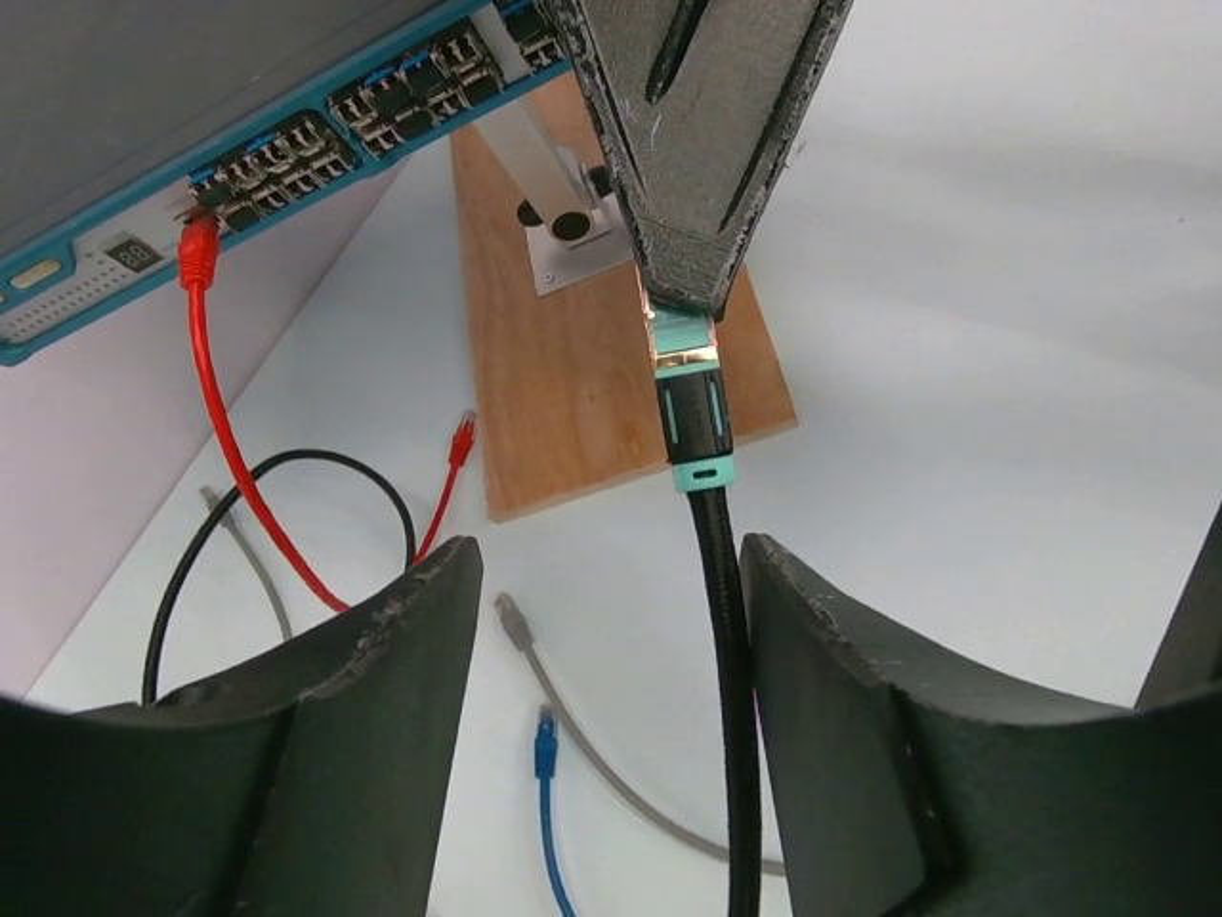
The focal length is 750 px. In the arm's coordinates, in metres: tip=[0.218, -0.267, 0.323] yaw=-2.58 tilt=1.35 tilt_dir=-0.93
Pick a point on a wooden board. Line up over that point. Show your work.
Wooden board: at (566, 402)
Going straight down, the gripper lands at: (810, 727)
Error right in the picture ~ -0.144 m
Error up in the picture ~ 0.228 m
Picture right, in the arm's axes = (cos(yaw), sin(yaw)) = (cos(-2.58), sin(-2.58)) = (-0.846, -0.533)
Picture up, in the arm's axes = (-sin(yaw), cos(yaw)) = (0.533, -0.846)
Move = error right * picture right + error up * picture up = -0.144 * (-0.846, -0.533) + 0.228 * (0.533, -0.846) = (0.243, -0.116) m
New position = tip + move = (0.218, -0.267) + (0.243, -0.116) = (0.461, -0.383) m
Length of the move = sqrt(0.243**2 + (-0.116)**2) = 0.269 m
Lined up to begin with (within 0.02 m)? 0.269 >= 0.02, so no
